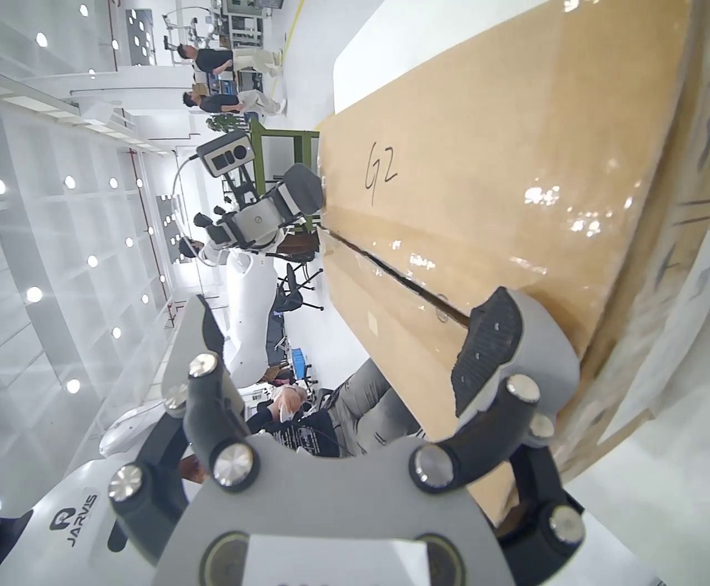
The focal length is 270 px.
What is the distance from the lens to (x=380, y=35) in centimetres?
43.7

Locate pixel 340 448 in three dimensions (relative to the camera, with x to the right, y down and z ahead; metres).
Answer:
(-0.020, 0.648, 1.008)

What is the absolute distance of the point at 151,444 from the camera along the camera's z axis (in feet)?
0.227

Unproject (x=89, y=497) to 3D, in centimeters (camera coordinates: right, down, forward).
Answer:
(-36.6, 30.9, 33.5)

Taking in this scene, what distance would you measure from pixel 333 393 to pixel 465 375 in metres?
1.255

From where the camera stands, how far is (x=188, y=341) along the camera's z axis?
0.090 m

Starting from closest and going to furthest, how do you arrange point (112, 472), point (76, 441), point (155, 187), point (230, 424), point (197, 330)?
point (230, 424) → point (197, 330) → point (112, 472) → point (76, 441) → point (155, 187)

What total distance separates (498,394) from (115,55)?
8.977 m

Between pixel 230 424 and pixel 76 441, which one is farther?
pixel 76 441

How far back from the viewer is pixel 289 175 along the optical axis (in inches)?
12.56

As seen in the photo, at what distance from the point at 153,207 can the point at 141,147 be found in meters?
1.756

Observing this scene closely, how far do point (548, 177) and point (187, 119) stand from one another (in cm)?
885.6

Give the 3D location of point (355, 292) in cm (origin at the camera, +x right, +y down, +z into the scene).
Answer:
(1.0, 1.3, 31.7)

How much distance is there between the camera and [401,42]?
389 millimetres

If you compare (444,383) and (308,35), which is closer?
(444,383)

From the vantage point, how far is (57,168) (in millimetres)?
5374

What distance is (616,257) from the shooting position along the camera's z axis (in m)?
0.065

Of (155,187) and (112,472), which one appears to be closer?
(112,472)

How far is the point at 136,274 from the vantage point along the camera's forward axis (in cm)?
680.7

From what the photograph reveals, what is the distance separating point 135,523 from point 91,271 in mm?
8193

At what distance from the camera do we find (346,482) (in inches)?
2.15

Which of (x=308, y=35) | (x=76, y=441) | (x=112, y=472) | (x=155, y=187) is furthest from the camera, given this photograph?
(x=155, y=187)

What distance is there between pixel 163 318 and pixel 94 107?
531.5cm
